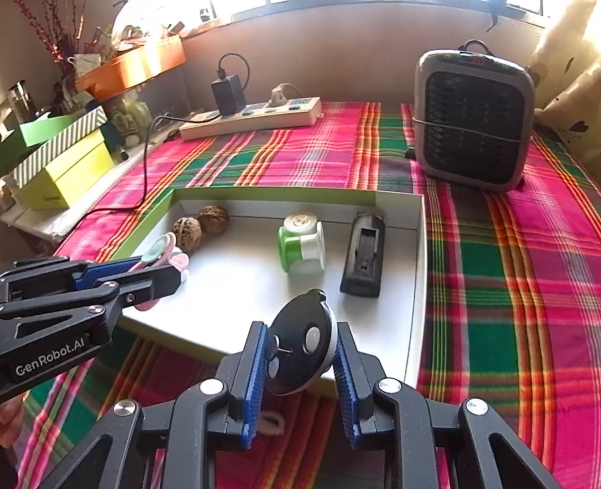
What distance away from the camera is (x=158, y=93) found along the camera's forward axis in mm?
545

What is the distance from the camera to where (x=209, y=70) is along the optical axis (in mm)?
580

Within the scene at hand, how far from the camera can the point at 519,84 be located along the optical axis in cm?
16.3

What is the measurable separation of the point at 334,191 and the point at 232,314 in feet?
0.395

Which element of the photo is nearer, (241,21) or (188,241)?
(188,241)

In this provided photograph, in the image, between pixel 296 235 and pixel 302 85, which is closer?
pixel 296 235

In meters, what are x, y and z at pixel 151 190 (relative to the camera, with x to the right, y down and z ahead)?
(-0.205, -0.076, 0.363)

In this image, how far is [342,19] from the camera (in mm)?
429

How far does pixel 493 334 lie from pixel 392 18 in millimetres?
532

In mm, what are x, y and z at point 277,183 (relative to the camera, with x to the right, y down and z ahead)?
(-25, -66, 310)

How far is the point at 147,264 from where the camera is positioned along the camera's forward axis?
0.156 m

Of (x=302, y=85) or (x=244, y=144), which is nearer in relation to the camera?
(x=244, y=144)

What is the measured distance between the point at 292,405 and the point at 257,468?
0.042m

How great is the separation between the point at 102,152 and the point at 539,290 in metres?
0.692

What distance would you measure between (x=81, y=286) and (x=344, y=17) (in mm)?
580

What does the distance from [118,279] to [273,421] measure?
112 millimetres

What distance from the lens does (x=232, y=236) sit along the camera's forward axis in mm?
257

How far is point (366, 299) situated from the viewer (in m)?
0.187

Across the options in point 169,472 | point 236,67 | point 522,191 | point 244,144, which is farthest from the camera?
point 236,67

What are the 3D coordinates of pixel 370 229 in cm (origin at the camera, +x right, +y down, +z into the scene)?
(4.9, -1.1, 20.0)

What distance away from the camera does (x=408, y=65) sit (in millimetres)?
448

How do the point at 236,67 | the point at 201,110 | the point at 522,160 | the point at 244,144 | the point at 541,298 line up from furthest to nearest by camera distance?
the point at 201,110 > the point at 236,67 > the point at 244,144 > the point at 522,160 > the point at 541,298

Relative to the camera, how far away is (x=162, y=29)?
0.448 metres
